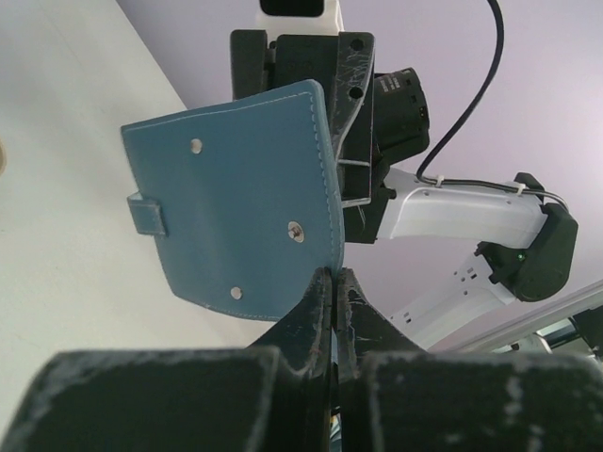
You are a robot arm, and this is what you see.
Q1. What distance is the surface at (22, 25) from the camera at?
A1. 49.2 centimeters from the camera.

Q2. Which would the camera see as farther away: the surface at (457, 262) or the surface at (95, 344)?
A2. The surface at (457, 262) sits farther back.

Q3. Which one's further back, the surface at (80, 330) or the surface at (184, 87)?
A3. It would be the surface at (184, 87).

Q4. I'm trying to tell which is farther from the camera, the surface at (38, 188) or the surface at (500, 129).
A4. My answer is the surface at (500, 129).

